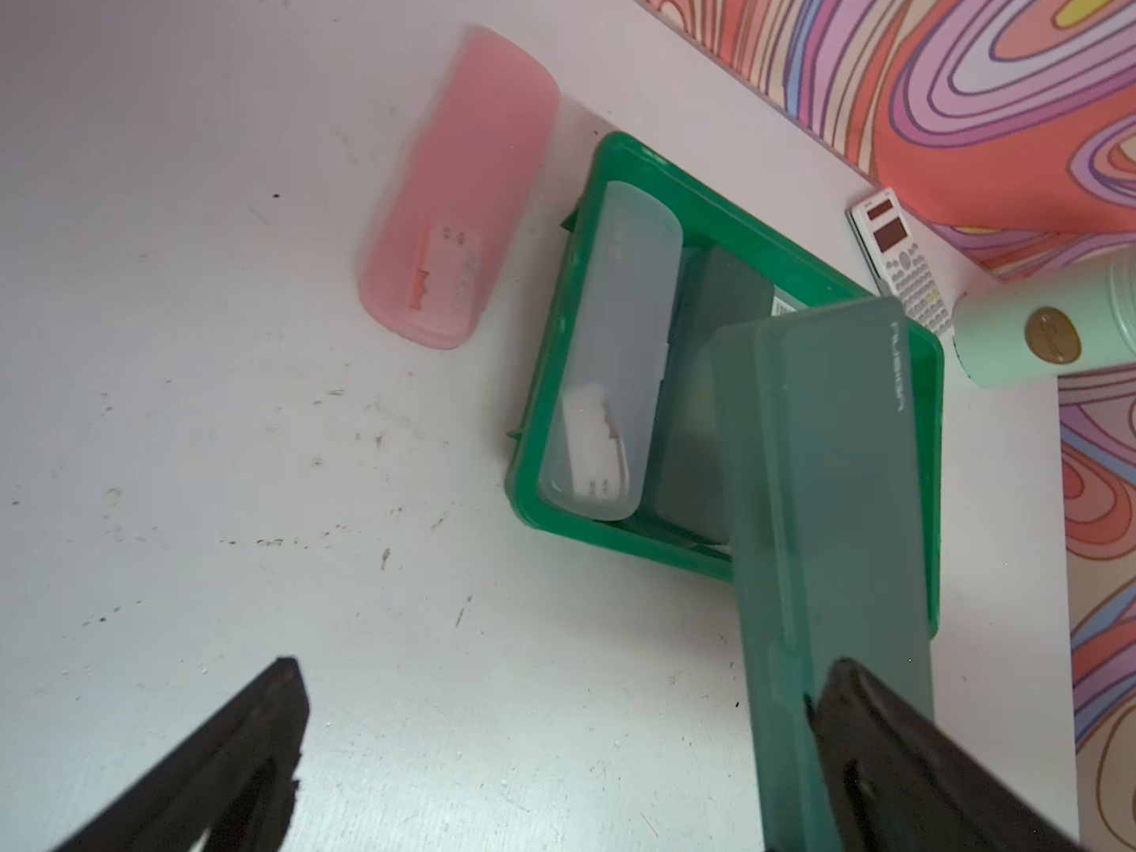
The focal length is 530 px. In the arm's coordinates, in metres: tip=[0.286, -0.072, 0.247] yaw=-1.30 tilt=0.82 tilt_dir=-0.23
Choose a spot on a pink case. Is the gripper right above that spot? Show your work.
Pink case: at (457, 200)
Where the gripper would land: (369, 575)
Offset right in the picture ≈ 0.034 m
Offset up in the picture ≈ 0.215 m
Picture right, in the arm's axes = (cos(yaw), sin(yaw)) = (cos(-1.30), sin(-1.30)) = (0.267, -0.964)
Picture up, in the arm's axes = (-sin(yaw), cos(yaw)) = (0.964, 0.267)
Move = offset right · picture right + offset up · picture up = 0.034 · (0.267, -0.964) + 0.215 · (0.964, 0.267) = (0.216, 0.025) m
Target = tip + move = (0.286, -0.072) + (0.216, 0.025) = (0.502, -0.047) m
Length of the move = √(0.216² + 0.025²) = 0.217 m
Lined up (within 0.02 m)? 0.217 ≥ 0.02, so no
